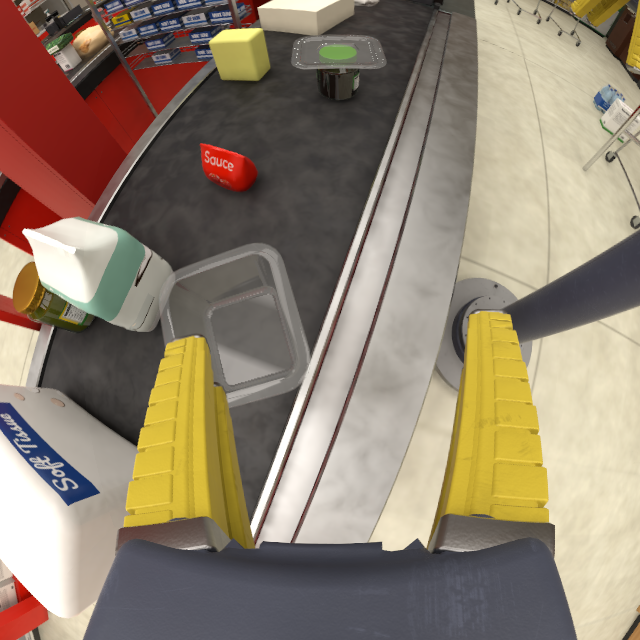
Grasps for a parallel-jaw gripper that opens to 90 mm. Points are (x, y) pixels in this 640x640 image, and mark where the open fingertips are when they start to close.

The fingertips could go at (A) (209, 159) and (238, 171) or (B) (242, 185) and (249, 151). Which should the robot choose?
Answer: B

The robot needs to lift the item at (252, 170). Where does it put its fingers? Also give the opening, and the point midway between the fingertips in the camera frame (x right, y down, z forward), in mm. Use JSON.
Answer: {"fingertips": [[199, 176], [221, 146]], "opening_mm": 72, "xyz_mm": [-184, -267, 443]}

